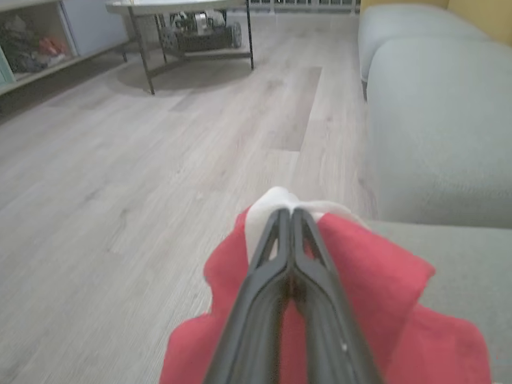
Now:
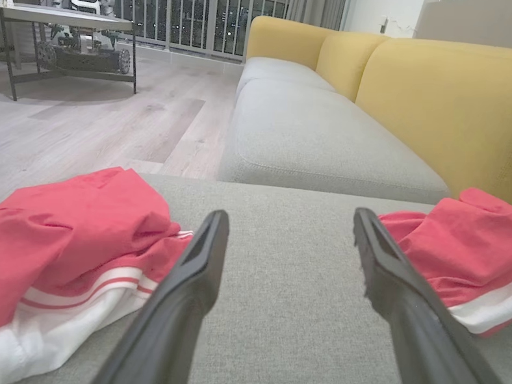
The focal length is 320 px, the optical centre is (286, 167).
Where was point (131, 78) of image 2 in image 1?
[248, 54]
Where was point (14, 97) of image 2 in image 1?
[152, 91]
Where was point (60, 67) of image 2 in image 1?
[183, 52]
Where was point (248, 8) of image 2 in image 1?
out of view
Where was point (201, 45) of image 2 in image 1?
out of view
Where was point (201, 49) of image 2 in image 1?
[306, 4]
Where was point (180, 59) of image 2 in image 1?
[286, 20]
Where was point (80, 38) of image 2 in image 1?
[195, 18]
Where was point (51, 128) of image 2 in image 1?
[190, 121]
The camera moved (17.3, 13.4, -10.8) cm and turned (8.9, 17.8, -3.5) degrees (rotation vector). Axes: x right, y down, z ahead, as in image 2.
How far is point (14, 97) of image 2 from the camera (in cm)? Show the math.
Match in image 1: (152, 91)
Lens distortion: too large to triangulate
Estimated depth ≈ 156.9 cm
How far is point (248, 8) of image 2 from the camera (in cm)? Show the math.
Match in image 1: out of view, so can't triangulate
Estimated depth ≈ 317.9 cm
